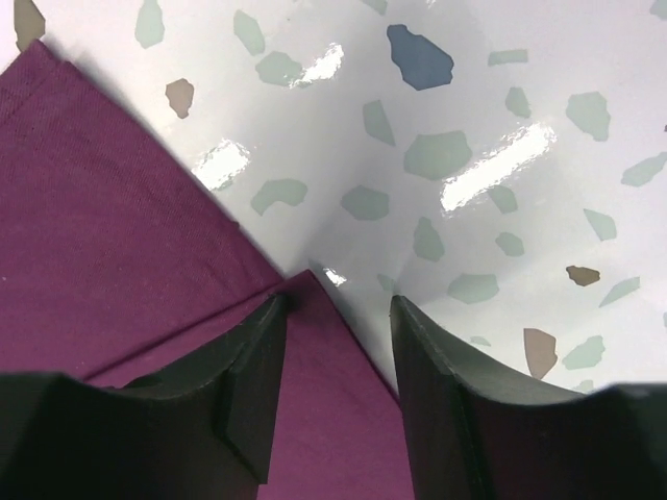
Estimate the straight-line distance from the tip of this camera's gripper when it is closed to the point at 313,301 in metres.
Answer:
0.009

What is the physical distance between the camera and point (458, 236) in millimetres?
138

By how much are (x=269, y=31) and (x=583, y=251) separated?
12.1 cm

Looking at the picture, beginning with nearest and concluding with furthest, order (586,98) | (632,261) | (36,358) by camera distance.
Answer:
(586,98) < (632,261) < (36,358)

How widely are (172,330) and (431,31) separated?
0.14 meters

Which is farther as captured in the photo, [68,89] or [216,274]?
[216,274]

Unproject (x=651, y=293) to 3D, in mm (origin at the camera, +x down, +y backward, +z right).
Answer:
(13, -143, 110)

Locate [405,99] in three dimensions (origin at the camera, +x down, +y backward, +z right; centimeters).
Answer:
(-4.6, -11.9, 1.9)

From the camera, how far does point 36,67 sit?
4.65 inches

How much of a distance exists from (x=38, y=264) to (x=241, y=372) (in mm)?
114

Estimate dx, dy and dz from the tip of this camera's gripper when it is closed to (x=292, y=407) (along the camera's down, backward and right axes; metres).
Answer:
(0.048, -0.029, -0.020)

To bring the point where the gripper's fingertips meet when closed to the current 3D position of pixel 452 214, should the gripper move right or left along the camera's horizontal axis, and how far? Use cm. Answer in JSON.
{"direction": "right", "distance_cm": 3.8}

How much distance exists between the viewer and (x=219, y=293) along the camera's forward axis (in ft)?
0.50

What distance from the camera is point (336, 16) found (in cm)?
11.0

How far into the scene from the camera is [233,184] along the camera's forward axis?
133mm

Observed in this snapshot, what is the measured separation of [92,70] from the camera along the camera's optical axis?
11.9cm

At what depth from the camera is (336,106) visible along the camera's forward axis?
0.12 metres

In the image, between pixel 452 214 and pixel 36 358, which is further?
pixel 36 358

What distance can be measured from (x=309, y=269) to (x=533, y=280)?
0.08m

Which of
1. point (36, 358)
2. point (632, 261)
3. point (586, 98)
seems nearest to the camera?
point (586, 98)

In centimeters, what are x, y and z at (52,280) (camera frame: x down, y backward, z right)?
(0.9, -15.3, -10.9)

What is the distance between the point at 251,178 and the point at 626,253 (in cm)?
12.8

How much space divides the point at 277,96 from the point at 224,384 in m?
0.08

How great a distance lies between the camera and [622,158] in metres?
0.12

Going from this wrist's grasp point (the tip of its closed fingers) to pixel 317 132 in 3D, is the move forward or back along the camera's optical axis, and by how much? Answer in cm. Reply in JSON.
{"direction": "back", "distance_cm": 2.5}

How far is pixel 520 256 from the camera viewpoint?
14.0 cm
